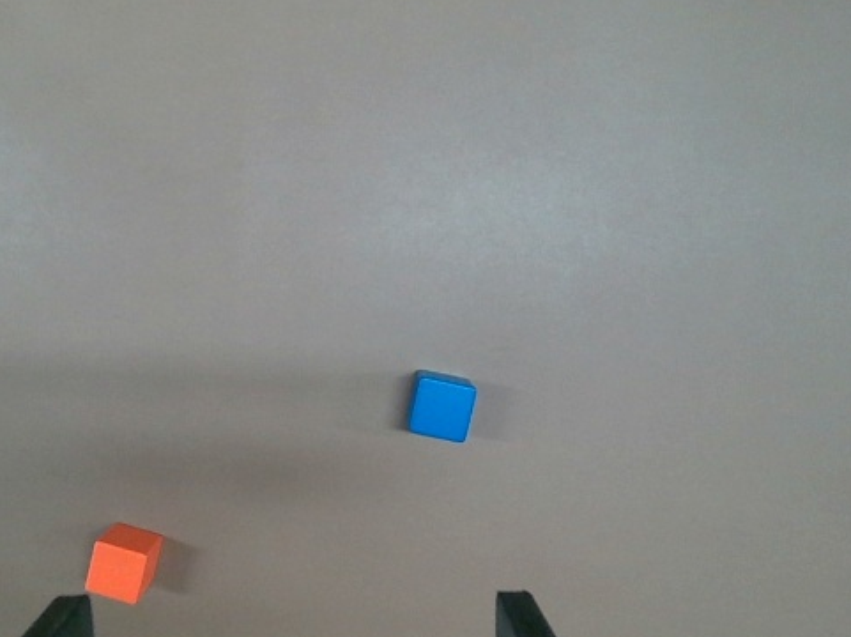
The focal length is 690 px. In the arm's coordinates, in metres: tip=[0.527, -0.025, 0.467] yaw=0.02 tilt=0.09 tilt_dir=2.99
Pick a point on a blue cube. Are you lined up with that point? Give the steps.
Blue cube: at (443, 406)
Going straight down, the gripper lands at: (367, 367)
Offset right in the picture ≈ 0.065 m
Offset up in the picture ≈ -0.028 m
Picture right, in the arm's axes = (cos(yaw), sin(yaw)) = (cos(0.02), sin(0.02)) = (1.000, 0.020)
Picture up, in the arm's axes = (-sin(yaw), cos(yaw)) = (-0.020, 1.000)
Move = offset right * picture right + offset up * picture up = 0.065 * (1.000, 0.020) + (-0.028) * (-0.020, 1.000) = (0.066, -0.027) m
New position = tip + move = (0.527, -0.025) + (0.066, -0.027) = (0.593, -0.052) m
Distance to move = sqrt(0.066^2 + (-0.027)^2) = 0.071 m
Lined up (within 0.02 m)? 0.071 >= 0.02, so no
